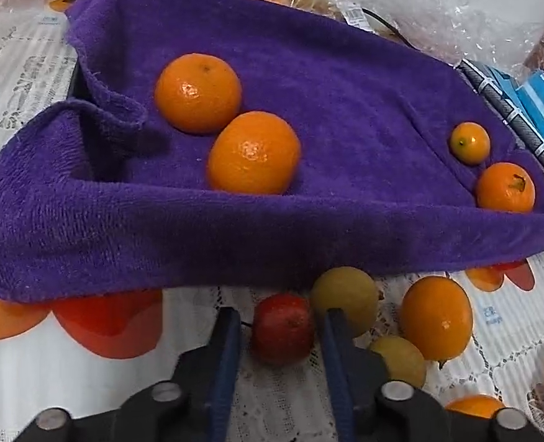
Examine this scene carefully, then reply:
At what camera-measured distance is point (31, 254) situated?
9.9cm

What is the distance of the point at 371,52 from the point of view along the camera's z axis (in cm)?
30.4

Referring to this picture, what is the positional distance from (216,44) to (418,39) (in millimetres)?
254

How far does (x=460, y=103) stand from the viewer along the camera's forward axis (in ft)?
1.047

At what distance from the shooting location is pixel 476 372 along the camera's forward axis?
15.3cm

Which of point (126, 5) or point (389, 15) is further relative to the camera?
point (389, 15)

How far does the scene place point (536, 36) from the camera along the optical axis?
531 mm

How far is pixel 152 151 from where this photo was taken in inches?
6.34

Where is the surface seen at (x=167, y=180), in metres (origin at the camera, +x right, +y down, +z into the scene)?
(-0.044, -0.017, 0.156)

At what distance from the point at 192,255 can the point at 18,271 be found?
58mm

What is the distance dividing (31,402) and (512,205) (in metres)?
0.263

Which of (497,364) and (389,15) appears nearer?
(497,364)

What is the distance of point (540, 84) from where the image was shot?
388 millimetres

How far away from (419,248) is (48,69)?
8.69 inches

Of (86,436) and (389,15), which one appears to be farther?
(389,15)

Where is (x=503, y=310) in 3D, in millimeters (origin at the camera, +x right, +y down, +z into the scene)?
(135, 52, 189)

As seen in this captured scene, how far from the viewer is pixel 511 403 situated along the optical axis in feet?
0.483

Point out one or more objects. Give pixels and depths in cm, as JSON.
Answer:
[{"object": "purple towel", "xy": [348, 102], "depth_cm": 25.8}, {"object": "small red fruit", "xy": [283, 329], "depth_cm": 11.5}]
